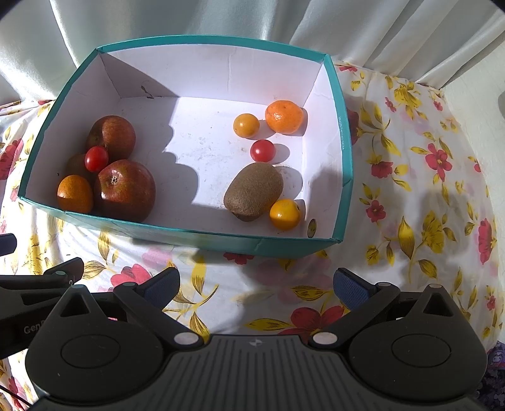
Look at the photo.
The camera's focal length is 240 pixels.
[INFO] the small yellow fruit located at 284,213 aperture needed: 1.2 inches
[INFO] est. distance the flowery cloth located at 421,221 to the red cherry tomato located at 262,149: 9.9 inches
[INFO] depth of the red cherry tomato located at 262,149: 10.3 inches
